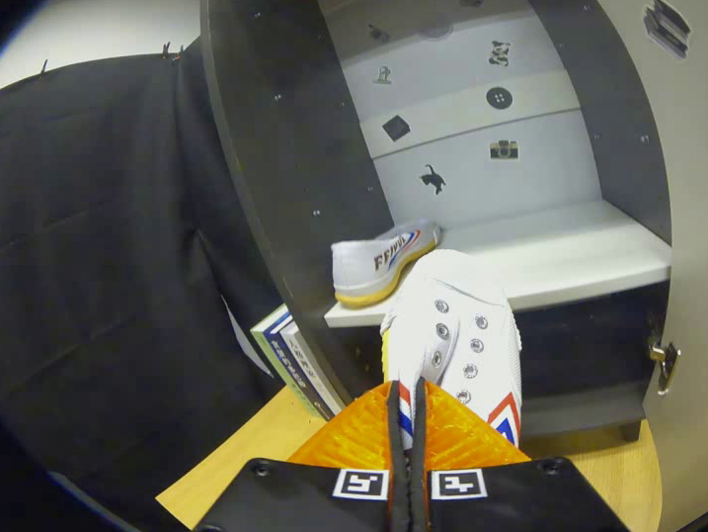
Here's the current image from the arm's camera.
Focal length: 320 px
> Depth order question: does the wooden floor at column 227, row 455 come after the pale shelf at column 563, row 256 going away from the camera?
yes
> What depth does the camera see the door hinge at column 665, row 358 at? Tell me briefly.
170 millimeters.
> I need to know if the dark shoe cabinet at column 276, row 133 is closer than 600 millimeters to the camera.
yes
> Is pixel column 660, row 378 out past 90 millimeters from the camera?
yes
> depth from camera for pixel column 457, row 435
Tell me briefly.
It's roughly 91 millimeters from the lens.
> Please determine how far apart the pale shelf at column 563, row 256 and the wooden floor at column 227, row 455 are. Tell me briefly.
Roughly 713 millimeters.
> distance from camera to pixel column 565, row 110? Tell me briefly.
337 millimeters from the camera.
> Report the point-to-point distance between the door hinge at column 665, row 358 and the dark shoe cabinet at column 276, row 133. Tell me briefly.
My estimate is 453 millimeters.
